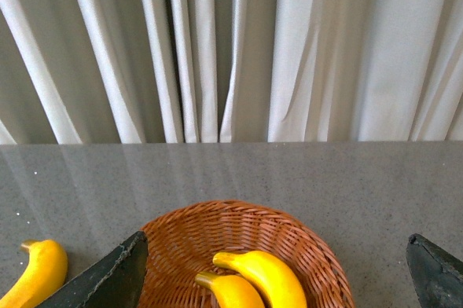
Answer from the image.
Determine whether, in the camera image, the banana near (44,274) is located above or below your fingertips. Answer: below
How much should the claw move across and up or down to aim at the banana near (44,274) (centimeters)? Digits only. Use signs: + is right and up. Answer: (-23.4, -19.6)
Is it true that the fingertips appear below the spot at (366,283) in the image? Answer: no
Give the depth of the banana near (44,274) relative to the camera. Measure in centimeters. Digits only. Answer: 33.8
